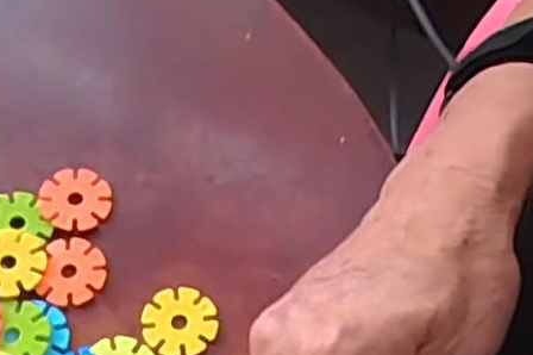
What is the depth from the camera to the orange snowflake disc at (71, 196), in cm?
37.7
